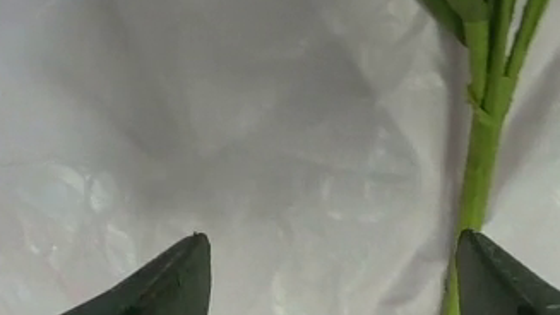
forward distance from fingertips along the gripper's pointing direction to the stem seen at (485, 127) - 2.4 cm
